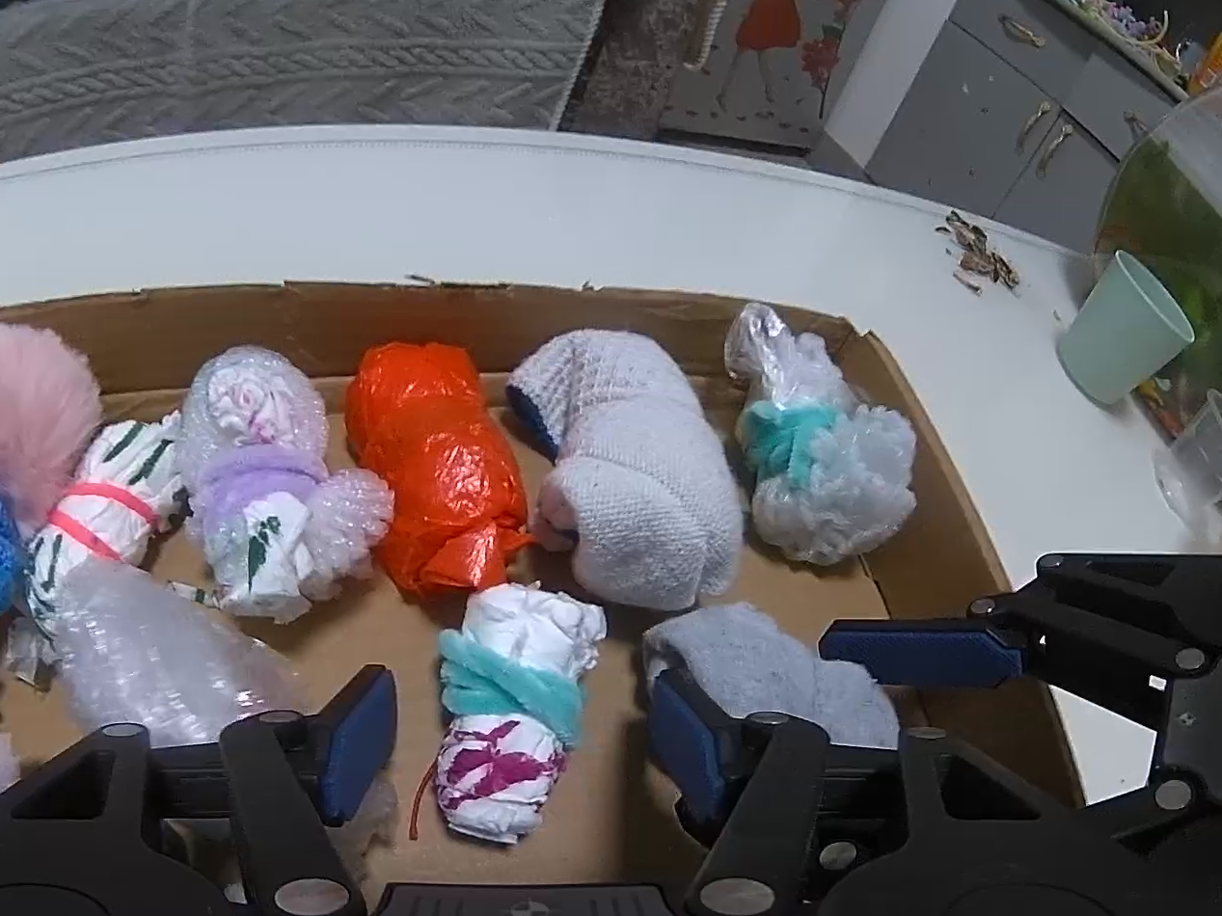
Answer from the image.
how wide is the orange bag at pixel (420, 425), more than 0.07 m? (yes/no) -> No
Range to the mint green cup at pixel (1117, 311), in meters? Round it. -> 0.30 m
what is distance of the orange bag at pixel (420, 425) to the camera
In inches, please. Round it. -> 7 in
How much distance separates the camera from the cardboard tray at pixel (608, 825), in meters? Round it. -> 0.16 m
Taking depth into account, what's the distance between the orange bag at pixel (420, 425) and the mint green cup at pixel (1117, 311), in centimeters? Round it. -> 41 cm
